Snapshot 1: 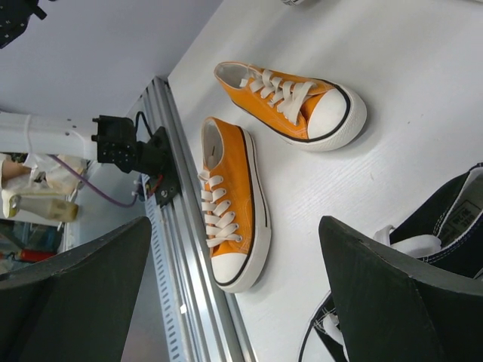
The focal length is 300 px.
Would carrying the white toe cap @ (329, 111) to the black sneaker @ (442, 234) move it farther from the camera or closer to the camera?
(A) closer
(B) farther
(A) closer
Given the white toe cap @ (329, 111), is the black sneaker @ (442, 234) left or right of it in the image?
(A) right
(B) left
(A) right
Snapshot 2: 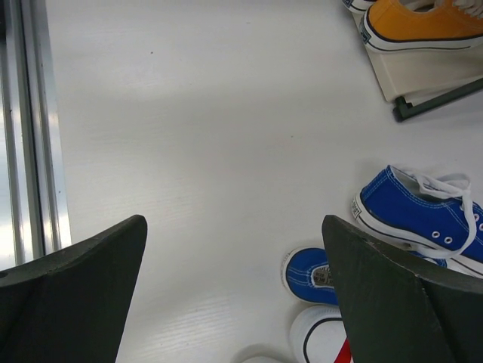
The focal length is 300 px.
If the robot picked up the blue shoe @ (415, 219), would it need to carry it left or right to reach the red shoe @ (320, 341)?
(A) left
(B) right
(A) left
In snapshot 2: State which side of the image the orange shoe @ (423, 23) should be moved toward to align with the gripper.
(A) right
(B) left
(B) left
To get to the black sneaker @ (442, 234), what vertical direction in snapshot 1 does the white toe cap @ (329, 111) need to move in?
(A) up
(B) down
(B) down
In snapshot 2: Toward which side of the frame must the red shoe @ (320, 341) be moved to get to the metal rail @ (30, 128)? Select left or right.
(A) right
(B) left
(B) left
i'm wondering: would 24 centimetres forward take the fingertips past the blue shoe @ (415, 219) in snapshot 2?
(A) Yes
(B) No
(A) Yes
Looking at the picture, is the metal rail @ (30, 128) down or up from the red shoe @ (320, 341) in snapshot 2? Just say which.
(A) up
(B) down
(A) up
